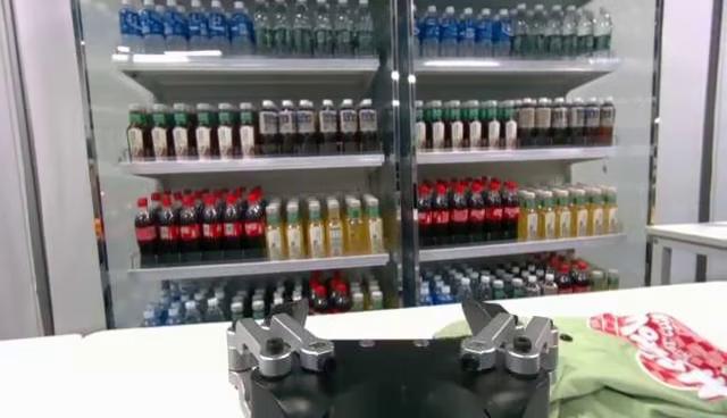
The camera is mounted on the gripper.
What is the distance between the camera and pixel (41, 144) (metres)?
The picture puts pixel (41, 144) at a depth of 1.69 m.
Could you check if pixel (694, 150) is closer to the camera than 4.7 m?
yes
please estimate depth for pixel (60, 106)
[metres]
In this image, the depth of pixel (60, 106) is roughly 1.70 m.
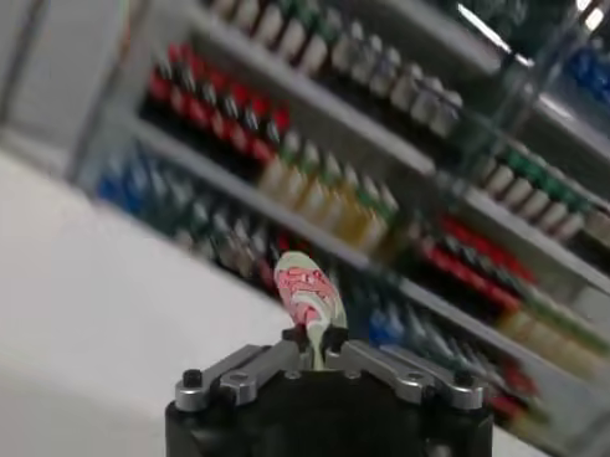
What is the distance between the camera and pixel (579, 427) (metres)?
The picture puts pixel (579, 427) at a depth of 1.49 m.
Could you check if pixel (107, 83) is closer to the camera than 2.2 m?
yes
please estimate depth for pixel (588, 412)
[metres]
In this image, the depth of pixel (588, 412) is roughly 1.51 m.
